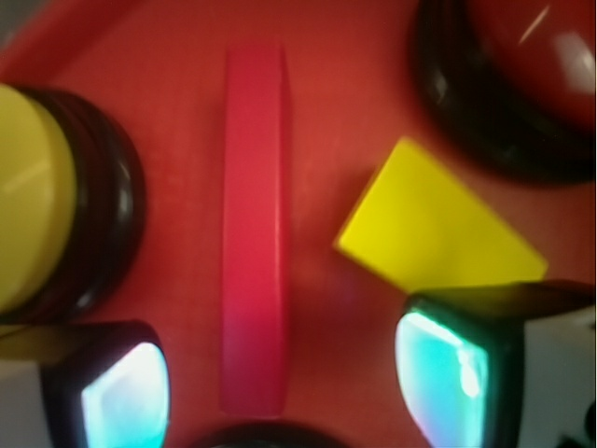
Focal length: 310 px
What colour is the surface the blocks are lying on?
The surface is red.
Tell me the distance from the camera to the surface at (x=61, y=193). Give it in millimetres.
77 millimetres.
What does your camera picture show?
It shows a red block and a yellow block on a red surface, with round button-like objects around them and my gripper at the bottom corners.
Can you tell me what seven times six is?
Seven times six is forty-two.
The yellow button seen at (x=37, y=196) or the surface at (x=149, y=29), which one's closer?
The yellow button seen at (x=37, y=196).
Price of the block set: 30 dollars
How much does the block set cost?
30 dollars
Measure how far the yellow button seen at (x=37, y=196) and the small yellow block seen at (x=438, y=229) are from each other. Give it in millimetres.
104 millimetres.
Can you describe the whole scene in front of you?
I'm looking down at a red surface with a long red block and a yellow block lying on it. Round objects with black rims stand around them, one with a yellow top and one with a red top. The tips of my gripper show at the bottom corners, with a bright bluish-green glow on them.
Depth to the small yellow block seen at (x=438, y=229), please. Give it in millimetres.
78 millimetres.
